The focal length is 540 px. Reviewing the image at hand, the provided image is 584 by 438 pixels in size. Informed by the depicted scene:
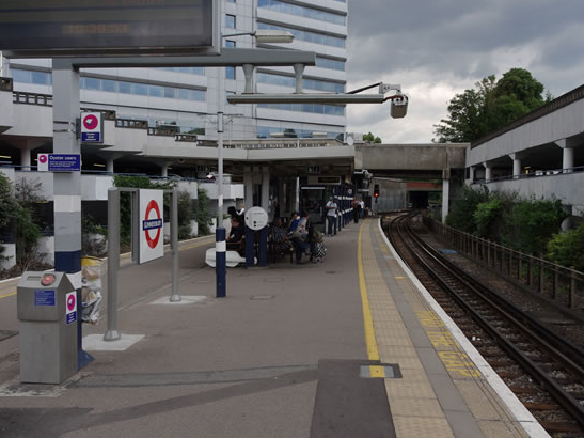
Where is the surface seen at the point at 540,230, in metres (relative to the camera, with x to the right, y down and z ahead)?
(8.12, 0.37, 17.70)

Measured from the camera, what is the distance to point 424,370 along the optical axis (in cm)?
626

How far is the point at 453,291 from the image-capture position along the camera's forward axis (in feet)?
46.1

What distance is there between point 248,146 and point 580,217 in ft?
45.5

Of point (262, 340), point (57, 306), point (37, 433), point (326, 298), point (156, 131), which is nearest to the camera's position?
point (37, 433)

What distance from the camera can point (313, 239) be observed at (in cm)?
1740

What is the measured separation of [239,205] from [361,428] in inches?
1703

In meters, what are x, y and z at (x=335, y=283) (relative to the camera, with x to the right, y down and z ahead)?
(1.06, 1.56, 13.04)

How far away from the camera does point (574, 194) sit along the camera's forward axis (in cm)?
1680

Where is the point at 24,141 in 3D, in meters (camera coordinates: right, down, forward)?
(-12.72, -3.67, 25.51)

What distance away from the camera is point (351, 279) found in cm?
1376

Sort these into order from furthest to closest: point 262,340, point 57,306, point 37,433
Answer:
point 262,340 → point 57,306 → point 37,433

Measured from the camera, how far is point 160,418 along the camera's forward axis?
4.90 meters

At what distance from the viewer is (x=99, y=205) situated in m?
26.5

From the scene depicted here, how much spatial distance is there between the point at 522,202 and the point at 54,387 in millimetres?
17511

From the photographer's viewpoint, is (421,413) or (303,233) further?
(303,233)

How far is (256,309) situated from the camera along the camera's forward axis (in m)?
9.91

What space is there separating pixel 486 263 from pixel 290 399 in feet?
52.8

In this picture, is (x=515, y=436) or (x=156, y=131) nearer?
(x=515, y=436)

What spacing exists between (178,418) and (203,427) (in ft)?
1.10

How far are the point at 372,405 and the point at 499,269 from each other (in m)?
14.4

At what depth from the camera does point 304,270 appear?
15482mm

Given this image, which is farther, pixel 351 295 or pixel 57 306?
pixel 351 295
